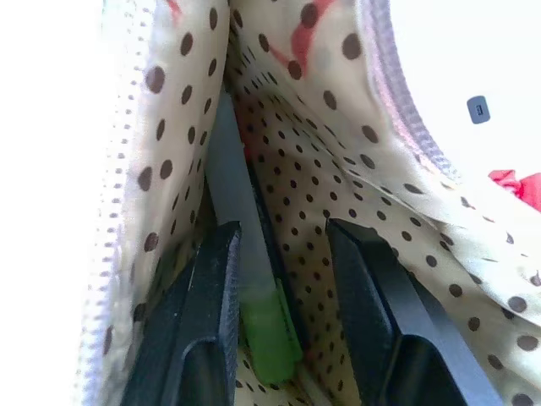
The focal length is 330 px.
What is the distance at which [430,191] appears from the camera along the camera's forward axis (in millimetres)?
71

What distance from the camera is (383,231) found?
0.104m

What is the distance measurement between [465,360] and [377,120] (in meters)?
0.045

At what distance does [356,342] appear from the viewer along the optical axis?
7.7 centimetres

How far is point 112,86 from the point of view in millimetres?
60

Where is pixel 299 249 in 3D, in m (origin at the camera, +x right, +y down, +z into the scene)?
(0.013, 0.018, 0.128)

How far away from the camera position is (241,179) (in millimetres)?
124

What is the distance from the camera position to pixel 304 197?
12.2 centimetres

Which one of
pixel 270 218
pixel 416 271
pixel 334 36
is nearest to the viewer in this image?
pixel 334 36

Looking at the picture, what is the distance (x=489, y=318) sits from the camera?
0.261 ft

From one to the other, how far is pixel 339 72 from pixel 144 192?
4.4cm

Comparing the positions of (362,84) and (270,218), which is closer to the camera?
(362,84)

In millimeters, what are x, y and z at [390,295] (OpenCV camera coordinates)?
(25, 19, 66)

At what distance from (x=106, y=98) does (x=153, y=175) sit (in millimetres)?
16

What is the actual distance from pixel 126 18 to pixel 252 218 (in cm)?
7.7

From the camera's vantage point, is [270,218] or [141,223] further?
[270,218]

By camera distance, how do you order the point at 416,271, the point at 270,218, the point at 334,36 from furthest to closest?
the point at 270,218, the point at 416,271, the point at 334,36

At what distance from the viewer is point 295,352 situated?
0.126 metres

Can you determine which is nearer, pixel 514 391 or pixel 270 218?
pixel 514 391

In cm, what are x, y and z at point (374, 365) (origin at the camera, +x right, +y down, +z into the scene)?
(2.3, 3.4, 6.8)

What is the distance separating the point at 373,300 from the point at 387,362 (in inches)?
0.46

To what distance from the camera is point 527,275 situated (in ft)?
0.230

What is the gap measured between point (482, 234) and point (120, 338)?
79 millimetres
